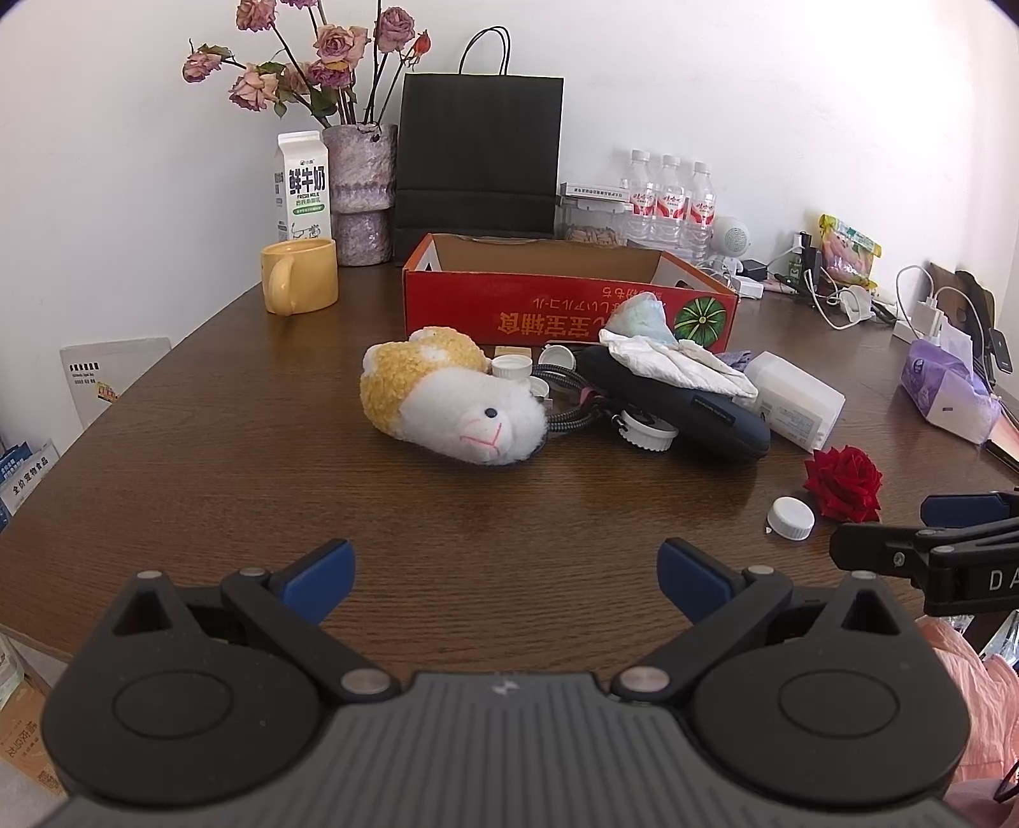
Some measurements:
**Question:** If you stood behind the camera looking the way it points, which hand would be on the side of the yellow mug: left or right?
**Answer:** left

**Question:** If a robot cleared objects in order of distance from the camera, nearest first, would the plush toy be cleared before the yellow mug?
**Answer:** yes

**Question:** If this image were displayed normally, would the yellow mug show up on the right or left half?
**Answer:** left

